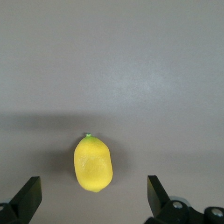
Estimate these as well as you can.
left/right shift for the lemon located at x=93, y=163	left 0.7 cm
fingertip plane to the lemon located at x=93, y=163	8.8 cm
